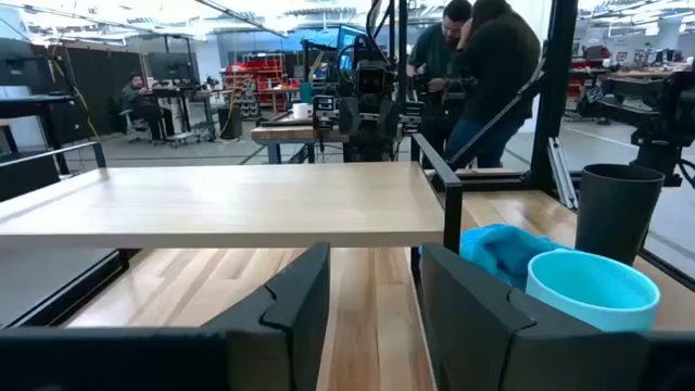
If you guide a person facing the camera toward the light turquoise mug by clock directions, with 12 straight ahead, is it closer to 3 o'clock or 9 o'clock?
9 o'clock
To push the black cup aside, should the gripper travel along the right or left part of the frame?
Right
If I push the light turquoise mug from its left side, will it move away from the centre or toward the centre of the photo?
Away from the centre
